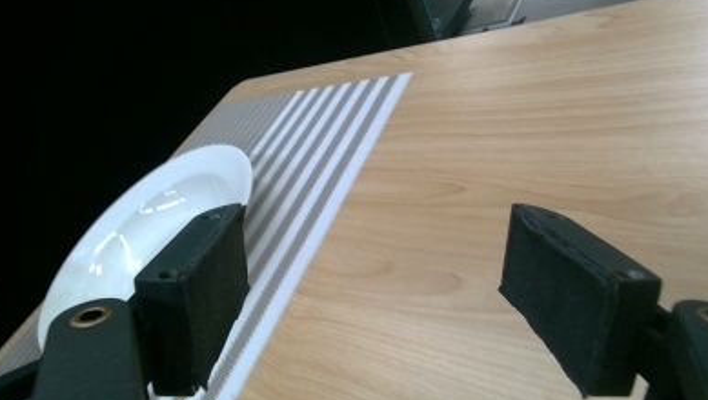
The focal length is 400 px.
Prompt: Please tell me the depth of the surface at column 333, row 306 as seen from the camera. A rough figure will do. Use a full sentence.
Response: The distance from the camera to the surface at column 333, row 306 is 232 mm.

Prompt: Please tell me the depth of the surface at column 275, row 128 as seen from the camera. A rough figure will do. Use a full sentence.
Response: The distance from the camera to the surface at column 275, row 128 is 417 mm.

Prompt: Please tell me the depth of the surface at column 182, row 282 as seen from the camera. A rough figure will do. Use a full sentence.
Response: The distance from the camera to the surface at column 182, row 282 is 65 mm.

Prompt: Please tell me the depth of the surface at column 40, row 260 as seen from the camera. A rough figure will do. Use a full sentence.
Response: The distance from the camera to the surface at column 40, row 260 is 902 mm.

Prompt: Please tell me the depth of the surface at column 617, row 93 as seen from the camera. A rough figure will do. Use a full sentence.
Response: The distance from the camera to the surface at column 617, row 93 is 239 mm.

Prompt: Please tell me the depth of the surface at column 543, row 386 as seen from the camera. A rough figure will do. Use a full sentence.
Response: The distance from the camera to the surface at column 543, row 386 is 159 mm.

